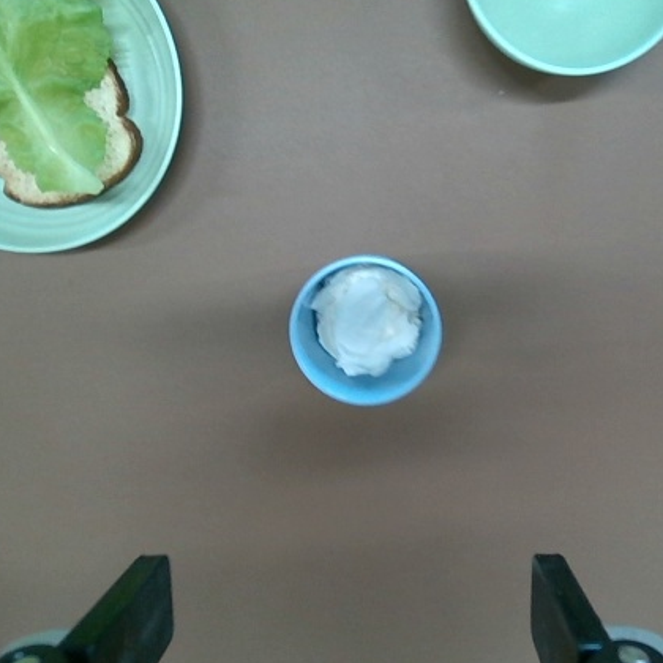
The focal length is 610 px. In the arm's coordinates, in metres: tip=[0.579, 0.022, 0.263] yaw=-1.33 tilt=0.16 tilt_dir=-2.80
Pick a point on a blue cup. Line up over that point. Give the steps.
Blue cup: at (363, 389)
Where the gripper would land: (368, 354)
Gap right in the picture ≈ -0.002 m
Gap up in the picture ≈ -0.014 m
Picture right, in the arm's axes = (cos(yaw), sin(yaw)) = (cos(-1.33), sin(-1.33)) = (0.238, -0.971)
Picture up, in the arm's axes = (-sin(yaw), cos(yaw)) = (0.971, 0.238)
Move = gap right × picture right + gap up × picture up = -0.002 × (0.238, -0.971) + (-0.014) × (0.971, 0.238) = (-0.014, -0.001) m
Goal = tip + move = (0.579, 0.022) + (-0.014, -0.001) = (0.565, 0.021) m
Length of the move = √((-0.014)² + (-0.001)²) = 0.014 m
Lined up to begin with (within 0.02 m)? 0.014 < 0.02, so yes
